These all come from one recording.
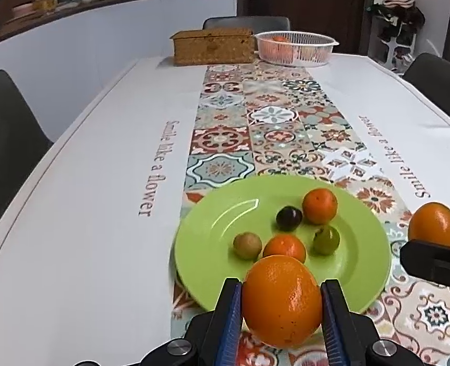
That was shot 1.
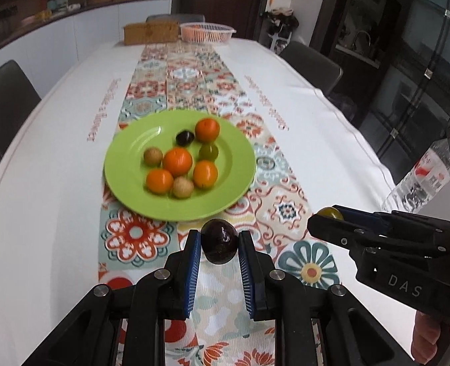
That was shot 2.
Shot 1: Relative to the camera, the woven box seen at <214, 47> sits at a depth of 94 cm.
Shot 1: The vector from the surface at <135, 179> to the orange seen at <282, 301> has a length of 39 cm.
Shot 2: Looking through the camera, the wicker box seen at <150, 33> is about 69 cm away.
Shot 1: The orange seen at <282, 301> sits 10 cm from the camera.
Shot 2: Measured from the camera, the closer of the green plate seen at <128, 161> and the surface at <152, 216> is the surface at <152, 216>.
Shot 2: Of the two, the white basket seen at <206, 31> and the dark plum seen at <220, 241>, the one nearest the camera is the dark plum.
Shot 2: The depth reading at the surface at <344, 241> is 12 cm.
